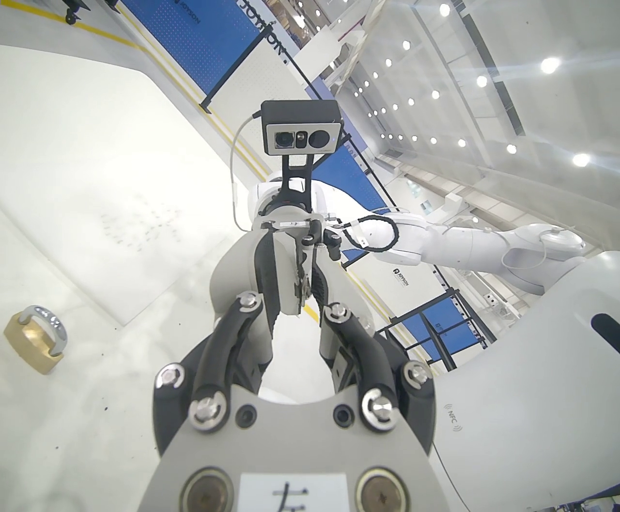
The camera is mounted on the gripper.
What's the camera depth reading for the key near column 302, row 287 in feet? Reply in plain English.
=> Approximately 0.6 ft.
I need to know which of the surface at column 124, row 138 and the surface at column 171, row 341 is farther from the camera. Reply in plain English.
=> The surface at column 124, row 138 is the more distant one.
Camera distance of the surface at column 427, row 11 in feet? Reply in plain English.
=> Roughly 16.3 ft.
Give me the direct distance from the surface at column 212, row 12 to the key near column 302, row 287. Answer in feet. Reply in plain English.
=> 11.3 ft
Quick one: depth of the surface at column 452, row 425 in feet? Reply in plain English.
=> The camera is 1.1 ft from the surface at column 452, row 425.
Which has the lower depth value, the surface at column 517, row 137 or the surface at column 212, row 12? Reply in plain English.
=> Closer: the surface at column 212, row 12
